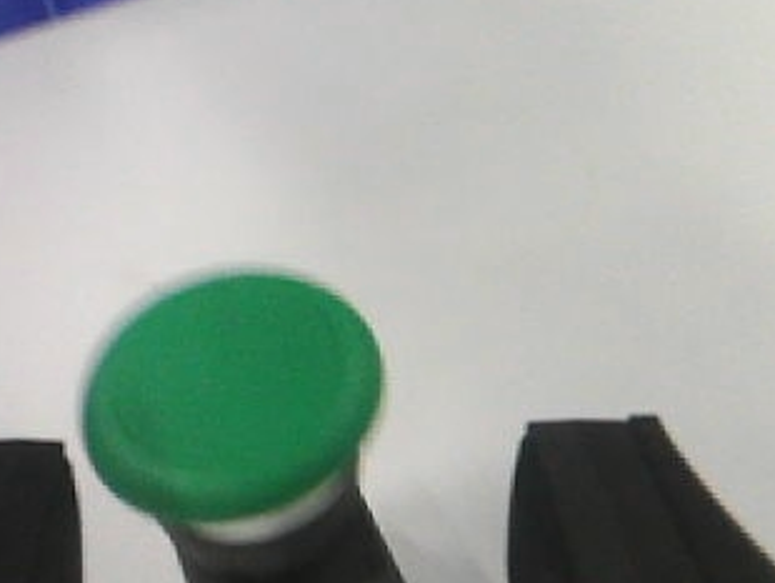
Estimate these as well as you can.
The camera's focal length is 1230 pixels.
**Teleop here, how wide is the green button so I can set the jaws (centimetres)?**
3.8 centimetres.

